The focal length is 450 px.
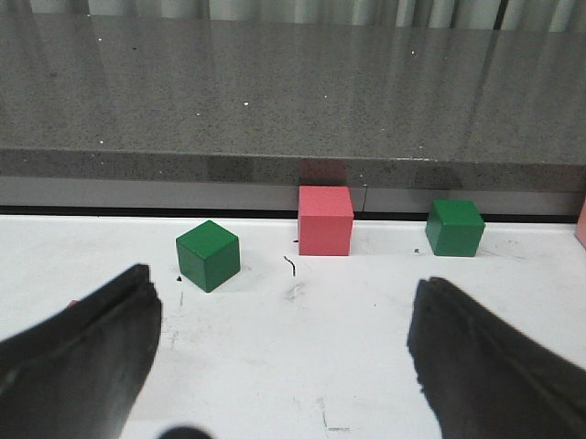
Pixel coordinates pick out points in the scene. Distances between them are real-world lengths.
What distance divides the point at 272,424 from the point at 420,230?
0.314 metres

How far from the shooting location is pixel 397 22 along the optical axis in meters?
1.055

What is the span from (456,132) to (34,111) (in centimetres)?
56.6

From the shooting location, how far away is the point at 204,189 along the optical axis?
1.858 ft

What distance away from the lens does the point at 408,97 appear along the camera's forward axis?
692 mm

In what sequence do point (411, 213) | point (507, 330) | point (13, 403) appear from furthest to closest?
point (411, 213) → point (507, 330) → point (13, 403)

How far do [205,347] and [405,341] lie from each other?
19.2 cm

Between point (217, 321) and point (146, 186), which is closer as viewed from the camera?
point (217, 321)

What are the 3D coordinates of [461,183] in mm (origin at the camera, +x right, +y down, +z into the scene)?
(206, -20, 556)

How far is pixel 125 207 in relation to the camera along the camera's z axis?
0.585 meters

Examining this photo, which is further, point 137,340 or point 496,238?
point 496,238

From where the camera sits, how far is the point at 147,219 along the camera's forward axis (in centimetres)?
57.8

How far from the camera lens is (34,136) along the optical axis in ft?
1.805

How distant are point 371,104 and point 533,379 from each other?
0.621m

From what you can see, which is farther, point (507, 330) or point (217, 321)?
point (217, 321)

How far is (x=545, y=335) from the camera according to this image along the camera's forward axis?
1.466 ft

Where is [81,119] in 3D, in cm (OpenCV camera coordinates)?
(-27.8, -10.5, 59.4)

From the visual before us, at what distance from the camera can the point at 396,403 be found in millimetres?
382

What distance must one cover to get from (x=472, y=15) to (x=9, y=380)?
1.174m

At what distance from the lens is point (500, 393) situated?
7.8 cm

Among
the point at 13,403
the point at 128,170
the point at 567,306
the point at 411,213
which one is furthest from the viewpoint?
the point at 411,213

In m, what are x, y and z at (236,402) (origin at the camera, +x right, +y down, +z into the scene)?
(-0.048, 0.171, 0.379)

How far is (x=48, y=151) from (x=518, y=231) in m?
0.585
